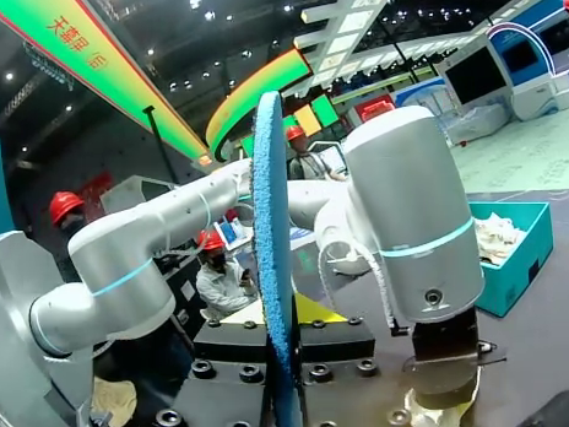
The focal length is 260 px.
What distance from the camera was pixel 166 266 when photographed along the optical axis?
2225mm

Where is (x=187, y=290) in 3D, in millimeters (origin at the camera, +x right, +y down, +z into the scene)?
(-924, 736, 2279)

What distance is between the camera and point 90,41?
322.9 cm

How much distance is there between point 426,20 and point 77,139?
12.580m

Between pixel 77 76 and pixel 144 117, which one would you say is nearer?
pixel 77 76

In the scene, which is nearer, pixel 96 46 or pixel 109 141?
pixel 96 46

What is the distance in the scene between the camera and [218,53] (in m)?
6.072

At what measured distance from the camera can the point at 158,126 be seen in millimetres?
6785

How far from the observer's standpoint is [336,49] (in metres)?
7.368

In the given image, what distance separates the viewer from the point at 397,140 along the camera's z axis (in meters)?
0.176

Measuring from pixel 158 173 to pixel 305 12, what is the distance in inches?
248.88

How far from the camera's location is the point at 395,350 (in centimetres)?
53.4

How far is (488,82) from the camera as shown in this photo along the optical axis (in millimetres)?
4687

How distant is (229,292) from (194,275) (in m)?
0.630

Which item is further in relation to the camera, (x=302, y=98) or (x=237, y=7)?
(x=302, y=98)

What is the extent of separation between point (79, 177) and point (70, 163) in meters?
0.543

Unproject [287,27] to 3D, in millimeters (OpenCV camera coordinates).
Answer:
(91, -5336, 6105)
